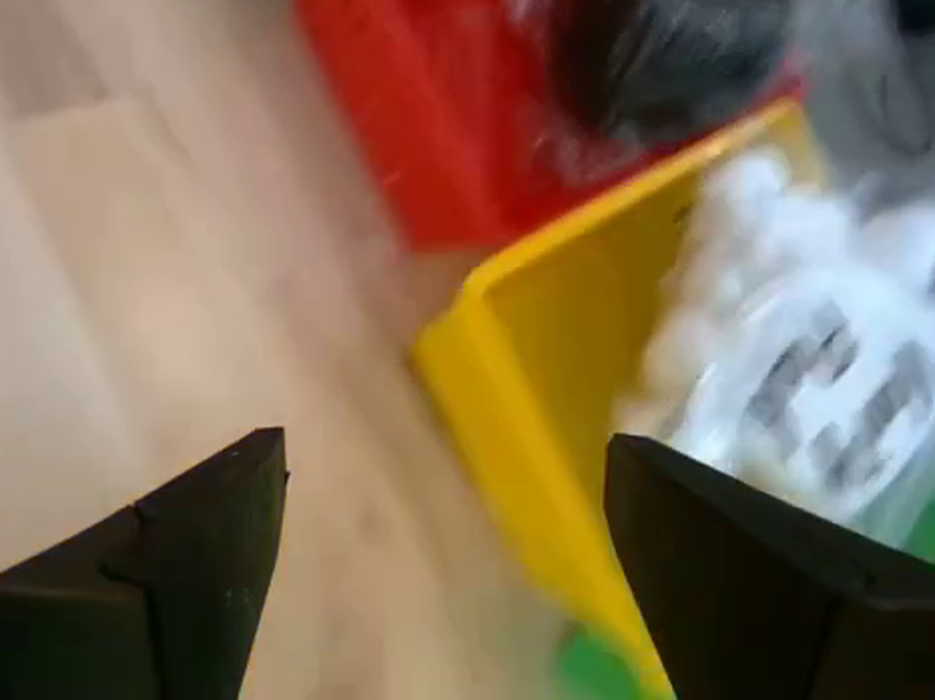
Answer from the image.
<question>If the camera swivels sideways, in which direction, right or left, is the wrapped black disc at (685, 37) lost before it is ever centred?</question>
<answer>Left.</answer>
<question>Answer true or false: in the wrist camera view, the gripper is to the left of the wrapped black disc at (685, 37).</question>
<answer>True.</answer>
